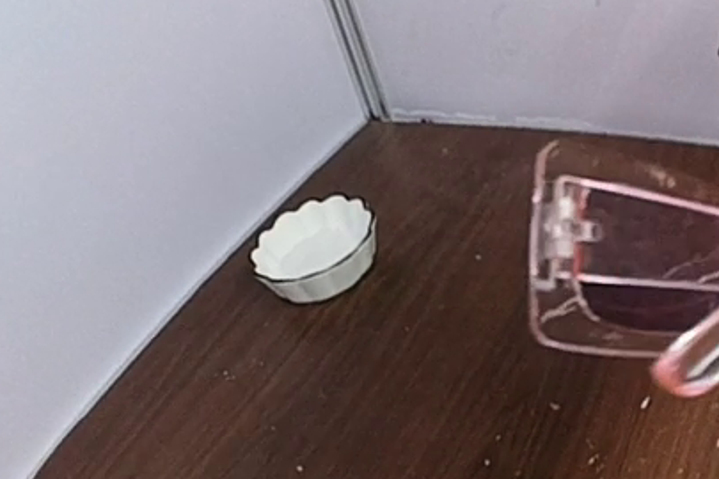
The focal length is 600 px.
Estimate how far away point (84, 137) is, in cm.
54.6
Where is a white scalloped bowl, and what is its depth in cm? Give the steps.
Pixel: (331, 231)
Edges: (257, 278), (375, 224)
Size in the image = sqrt((375 - 257)^2 + (278 - 224)^2) = 130 px
Real size ≈ 13.2 cm
Distance = focal length * real size / size in the image = 600 * 13.2 / 130 = 60.9 cm
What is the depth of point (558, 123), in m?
0.76
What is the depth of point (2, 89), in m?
0.46
